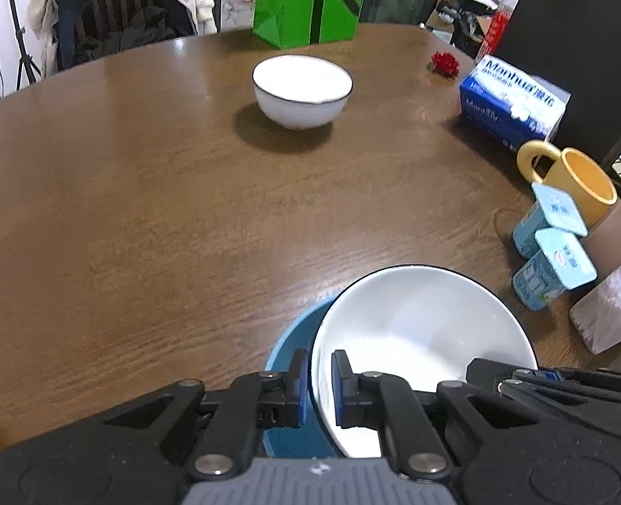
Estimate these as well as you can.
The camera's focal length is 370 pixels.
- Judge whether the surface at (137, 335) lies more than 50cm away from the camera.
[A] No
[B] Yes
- [A]
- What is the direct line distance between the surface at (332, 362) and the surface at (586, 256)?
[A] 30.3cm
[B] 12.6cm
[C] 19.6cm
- [A]
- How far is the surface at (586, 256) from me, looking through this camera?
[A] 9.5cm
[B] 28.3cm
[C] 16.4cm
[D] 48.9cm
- [B]
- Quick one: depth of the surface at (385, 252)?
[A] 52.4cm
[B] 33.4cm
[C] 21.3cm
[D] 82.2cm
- [B]
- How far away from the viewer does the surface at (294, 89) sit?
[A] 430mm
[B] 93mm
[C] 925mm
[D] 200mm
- [A]
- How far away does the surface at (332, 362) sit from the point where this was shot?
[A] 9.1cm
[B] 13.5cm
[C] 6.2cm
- [B]
